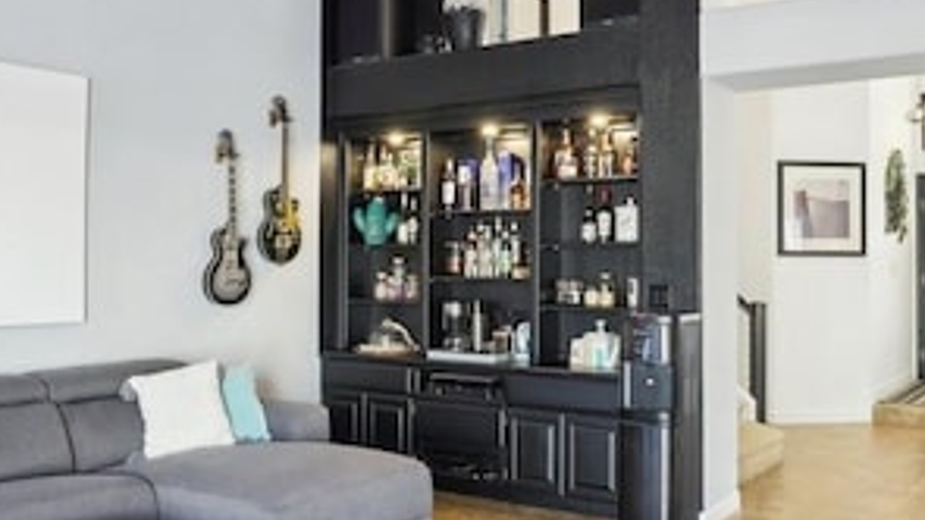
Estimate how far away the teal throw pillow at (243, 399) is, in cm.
475.8
